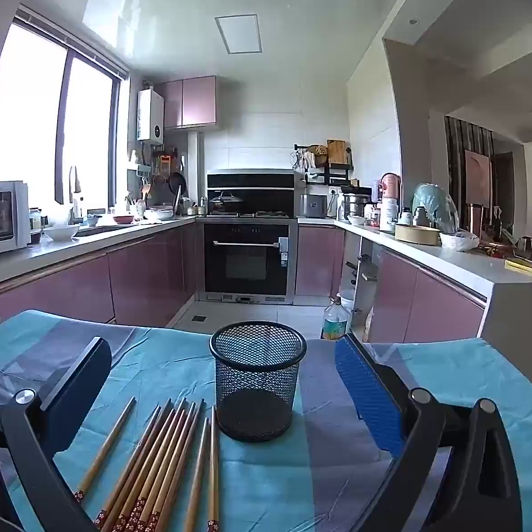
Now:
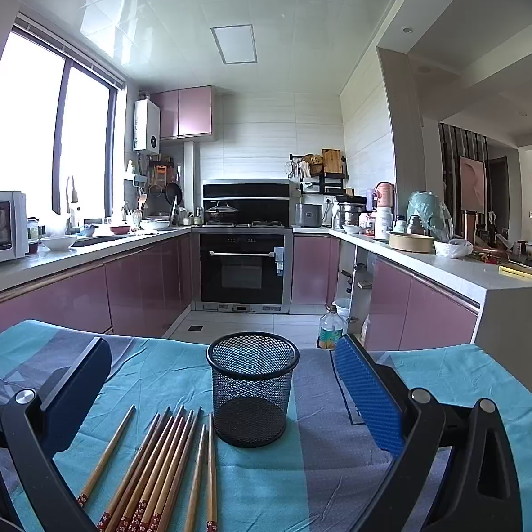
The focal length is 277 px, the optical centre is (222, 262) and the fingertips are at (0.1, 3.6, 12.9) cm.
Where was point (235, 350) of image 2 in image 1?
[239, 340]
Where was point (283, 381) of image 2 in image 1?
[289, 373]
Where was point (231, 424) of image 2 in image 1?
[234, 418]
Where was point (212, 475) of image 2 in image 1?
[214, 471]
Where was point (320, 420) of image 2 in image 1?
[327, 414]
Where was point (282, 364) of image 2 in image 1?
[289, 356]
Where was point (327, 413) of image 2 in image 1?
[334, 407]
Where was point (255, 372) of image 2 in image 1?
[260, 363]
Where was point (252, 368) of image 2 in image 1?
[256, 359]
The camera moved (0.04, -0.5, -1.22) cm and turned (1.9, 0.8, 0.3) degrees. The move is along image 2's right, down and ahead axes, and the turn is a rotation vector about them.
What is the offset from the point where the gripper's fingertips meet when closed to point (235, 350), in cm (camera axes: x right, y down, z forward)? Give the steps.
Same point in image 1: (239, 340)
Lens distortion: small
Corrected for the turn = (239, 340) rotated by (-1.9, -0.8, -0.3) degrees = (236, 350)
Disparity in x = 236 - 235 = 1 px, too small to triangulate
Estimated depth ≈ 28.6 cm
Right of the camera ≈ 1.4 cm
Down from the camera ≈ 9.4 cm
Offset = (right, down, depth) - fingertips = (1.4, 9.4, 28.6) - (0.1, 3.6, 12.9) = (1.3, 5.8, 15.7) cm
Would closing now pinch that exact spot? no
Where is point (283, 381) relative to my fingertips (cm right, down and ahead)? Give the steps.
Same point in image 1: (289, 373)
Lens distortion: too large to triangulate
Estimated depth ≈ 22.8 cm
Right of the camera ≈ 5.5 cm
Down from the camera ≈ 10.7 cm
Offset = (right, down, depth) - fingertips = (5.5, 10.7, 22.8) - (0.1, 3.6, 12.9) = (5.4, 7.1, 9.9) cm
Would closing now pinch that exact spot? no
